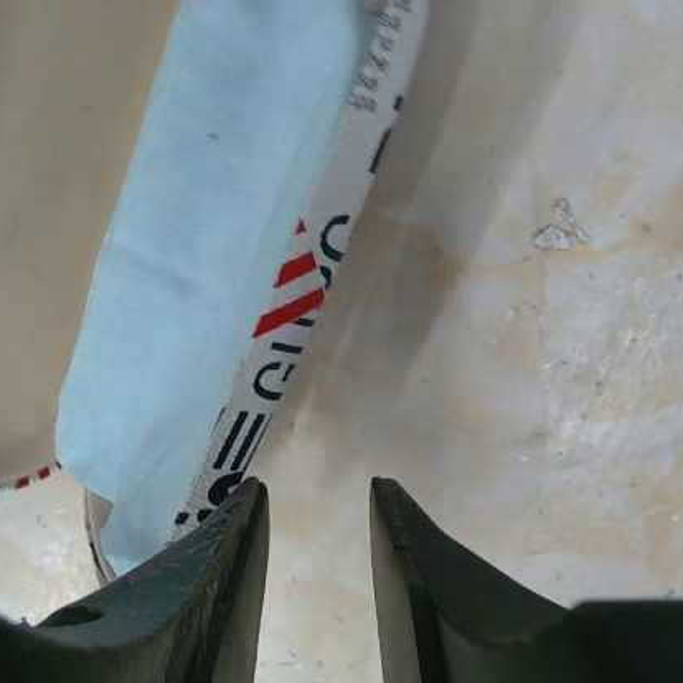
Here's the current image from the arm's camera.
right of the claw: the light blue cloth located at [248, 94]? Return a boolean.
False
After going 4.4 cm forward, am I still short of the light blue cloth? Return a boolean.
True
